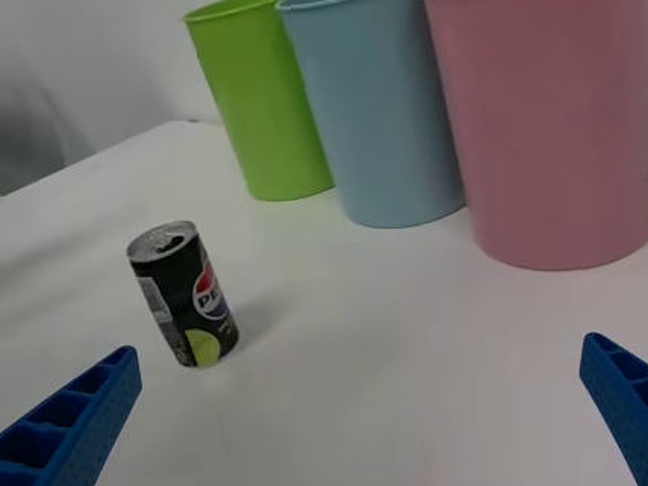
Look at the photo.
Q1. What is the depth value of the can @ column 183, row 295? No need to be exact. Answer in a sentence.
A1. The distance from the camera to the can @ column 183, row 295 comes out to 0.43 m.

Q2. Estimate the can @ column 183, row 295's real width, not how big it looks in the image. No need to be exact. Answer in a sentence.
A2. Side to side, the width of the can @ column 183, row 295 is about 0.05 m.

Q3. Along its longest axis, how long is the can @ column 183, row 295? No need to be exact. Answer in a sentence.
A3. The physical length of the can @ column 183, row 295 comes to roughly 0.11 m.

